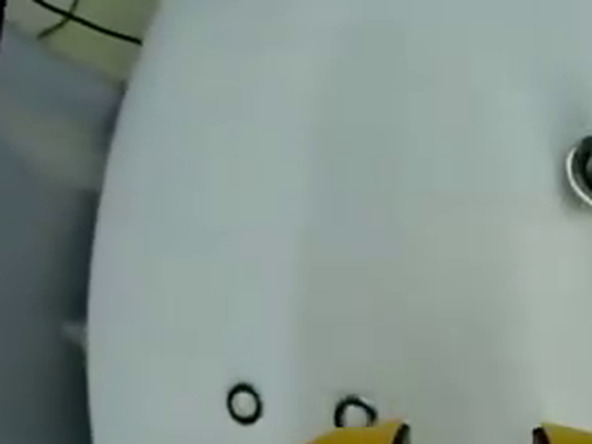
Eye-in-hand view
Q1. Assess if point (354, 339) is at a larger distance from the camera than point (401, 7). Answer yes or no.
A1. no

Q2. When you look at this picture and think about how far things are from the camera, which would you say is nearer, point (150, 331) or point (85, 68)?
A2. point (150, 331)

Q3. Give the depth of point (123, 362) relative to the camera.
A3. 21.8 cm

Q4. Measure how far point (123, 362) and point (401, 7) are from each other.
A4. 24.9 cm

